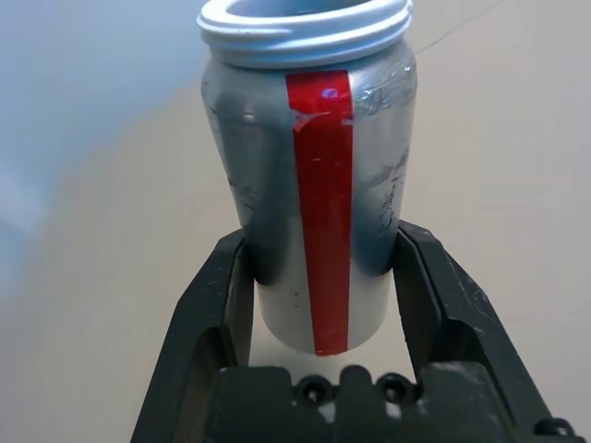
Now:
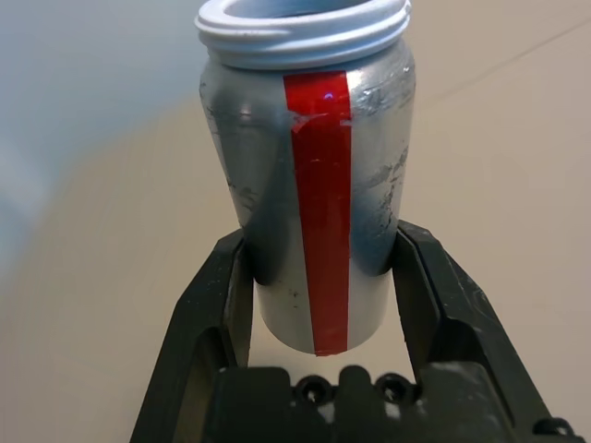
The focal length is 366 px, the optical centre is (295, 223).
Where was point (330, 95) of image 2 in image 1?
moved
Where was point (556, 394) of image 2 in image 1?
[576, 271]
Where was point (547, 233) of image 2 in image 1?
[545, 136]
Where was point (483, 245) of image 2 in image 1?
[484, 159]
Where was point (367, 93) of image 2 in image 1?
moved
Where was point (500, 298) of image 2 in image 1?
[509, 201]
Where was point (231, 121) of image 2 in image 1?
on the gripper
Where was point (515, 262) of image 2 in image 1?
[519, 167]
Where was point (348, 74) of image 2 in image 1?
moved
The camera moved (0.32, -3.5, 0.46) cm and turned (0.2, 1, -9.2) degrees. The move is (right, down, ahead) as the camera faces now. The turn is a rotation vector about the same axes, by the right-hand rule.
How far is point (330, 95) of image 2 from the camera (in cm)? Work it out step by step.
Match in image 1: it moved, so can't triangulate
Estimated depth ≈ 6.8 cm
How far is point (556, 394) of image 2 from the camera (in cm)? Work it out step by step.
Match in image 1: (576, 271)
Lens distortion: small
Without the rotation = (576, 271) rotated by (-0.2, -1, 9.2) degrees = (555, 315)
Parallax in y = 315 - 394 = -79 px
Pixels from centre = 315 - 223 = 92 px
Depth = (focal length × move down - pixels from centre × move ahead) / parallax = (366 × (-3.5) - 92 × 0.46) / (-79) = (-1281 - 42.32) / (-79) = -1323.32 / (-79) = 16.8 cm
